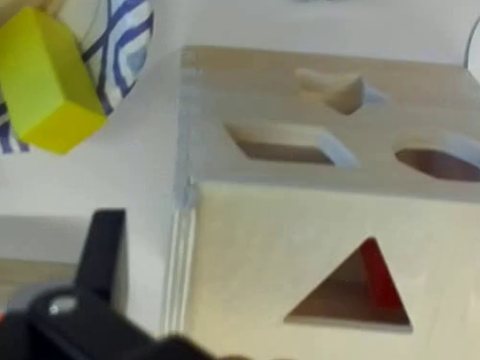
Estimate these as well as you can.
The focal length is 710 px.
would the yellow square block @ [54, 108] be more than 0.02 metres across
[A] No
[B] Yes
[B]

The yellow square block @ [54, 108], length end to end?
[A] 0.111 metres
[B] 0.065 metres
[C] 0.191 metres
[B]

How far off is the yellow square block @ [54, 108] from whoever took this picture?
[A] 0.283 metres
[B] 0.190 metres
[A]

